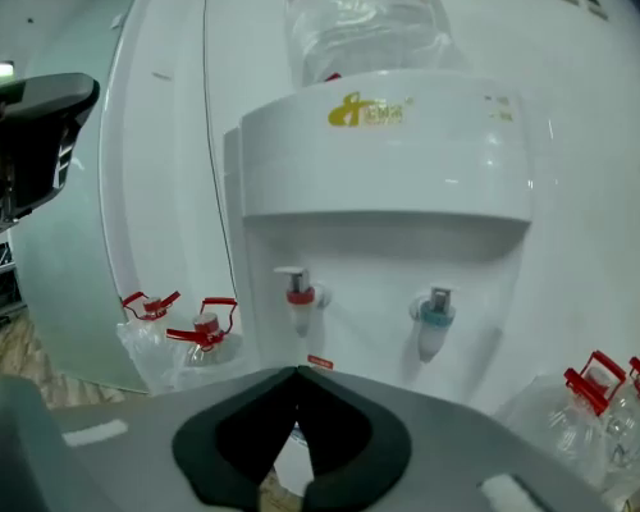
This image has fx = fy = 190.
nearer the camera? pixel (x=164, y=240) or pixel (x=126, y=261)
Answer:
pixel (x=126, y=261)
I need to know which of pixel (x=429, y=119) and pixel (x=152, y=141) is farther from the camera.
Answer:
pixel (x=152, y=141)
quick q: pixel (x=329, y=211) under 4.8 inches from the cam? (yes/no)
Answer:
no
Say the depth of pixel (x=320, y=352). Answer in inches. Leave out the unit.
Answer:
8.6
